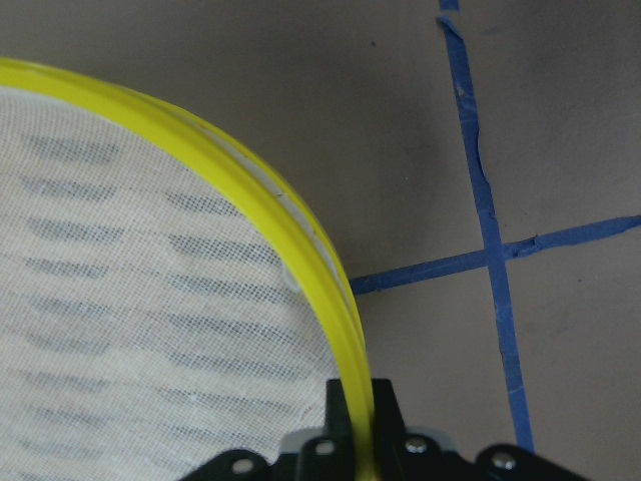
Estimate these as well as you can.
Q1. distance from camera to the point at (46, 43)?
A1. 9.5 inches

Q2. Length of the straight line joining the point at (46, 43) and the point at (580, 51)?
A2. 11.1 inches

Q3. What is the distance between the point at (476, 309) and the point at (82, 208), measured point to point?
A3. 8.3 inches

Q4. The point at (476, 309) is how far from the camera?
A4. 10.6 inches

Q5. Given 5.3 inches, is the point at (580, 51) nearer the camera than that? Write 1 for yes and 0 for no.
A5. 0

Q6. Find the distance between the point at (125, 171) and the point at (556, 140).
A6. 8.7 inches

Q7. How far away does the point at (556, 140) sit from the point where this was shot?
A7. 10.0 inches

Q8. I wonder if the point at (82, 208) is further away from the camera than the point at (538, 232). Write 1 for yes and 0 for no.
A8. 0

